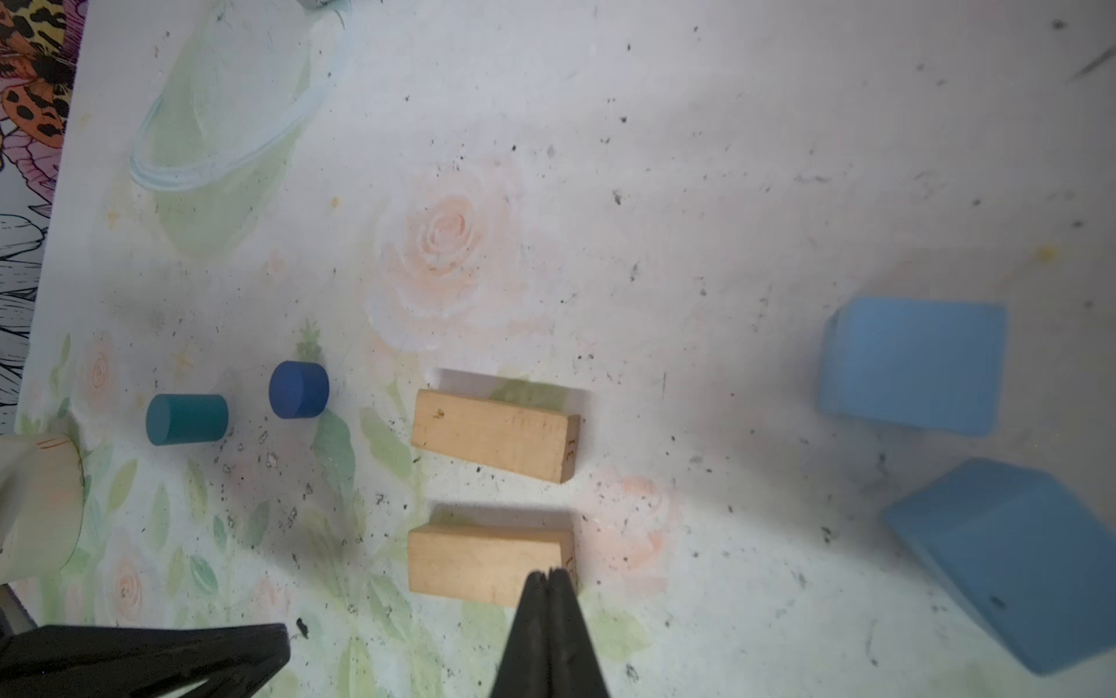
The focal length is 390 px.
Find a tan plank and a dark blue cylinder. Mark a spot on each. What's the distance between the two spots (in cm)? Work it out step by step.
Tan plank: pixel (509, 437), depth: about 15.7 cm
Dark blue cylinder: pixel (300, 379), depth: about 21.1 cm
Difference across the image: about 11.9 cm
Depth difference = 21.1 - 15.7 = 5.4 cm
Straight-line distance = sqrt(difference across the image^2 + depth difference^2) = sqrt(11.9^2 + 5.4^2) = 13.1 cm
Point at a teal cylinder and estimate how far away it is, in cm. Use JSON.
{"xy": [183, 417], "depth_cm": 24.1}
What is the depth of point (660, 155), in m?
0.154
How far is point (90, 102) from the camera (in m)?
0.388
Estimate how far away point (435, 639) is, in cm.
18.4
